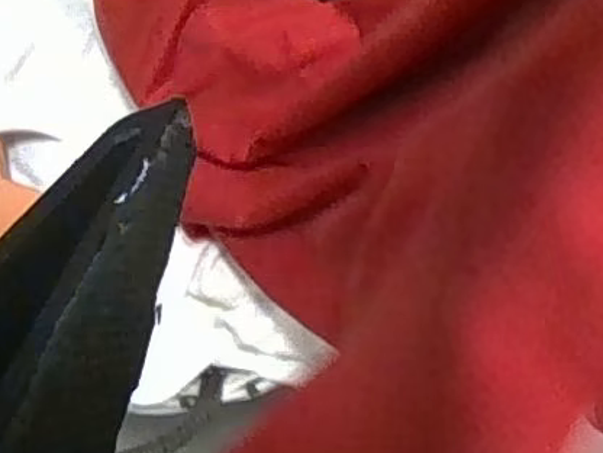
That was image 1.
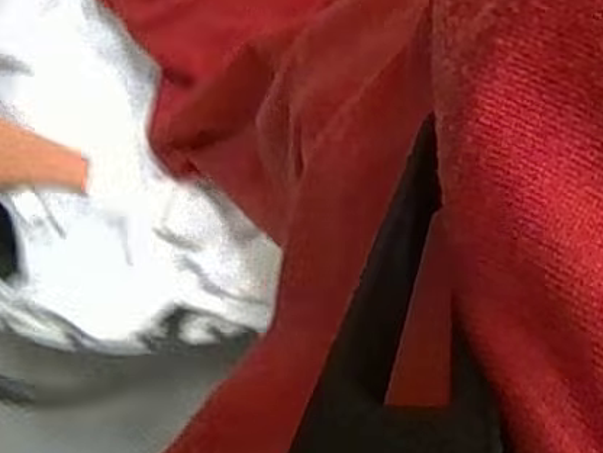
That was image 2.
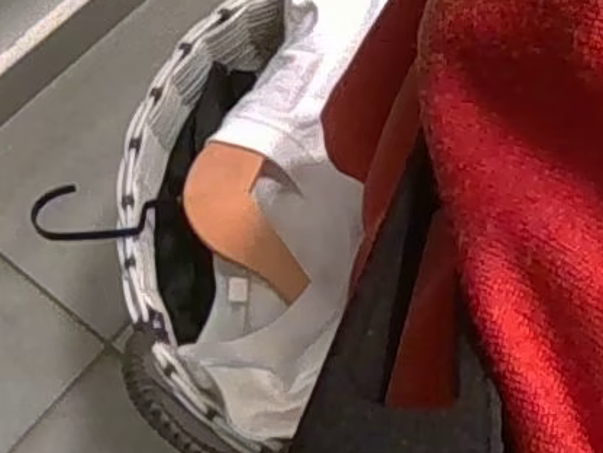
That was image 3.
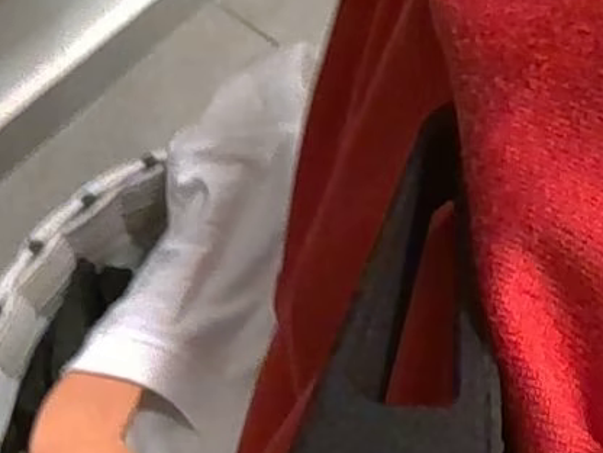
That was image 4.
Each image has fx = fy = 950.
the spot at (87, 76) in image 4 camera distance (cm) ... 95
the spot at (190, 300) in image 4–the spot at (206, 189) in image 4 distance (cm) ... 6
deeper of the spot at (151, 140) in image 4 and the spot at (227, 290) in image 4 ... spot at (151, 140) in image 4
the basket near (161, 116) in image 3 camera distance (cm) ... 71
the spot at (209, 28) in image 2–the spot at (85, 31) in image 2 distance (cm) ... 10
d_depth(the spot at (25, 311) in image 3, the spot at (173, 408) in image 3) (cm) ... 34
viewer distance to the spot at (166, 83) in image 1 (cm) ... 56
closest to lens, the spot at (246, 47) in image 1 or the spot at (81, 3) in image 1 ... spot at (246, 47) in image 1
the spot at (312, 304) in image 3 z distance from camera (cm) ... 65
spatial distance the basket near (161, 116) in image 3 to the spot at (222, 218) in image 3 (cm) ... 10
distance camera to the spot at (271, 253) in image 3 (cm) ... 66
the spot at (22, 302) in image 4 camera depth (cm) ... 57
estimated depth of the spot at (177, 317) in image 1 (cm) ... 59
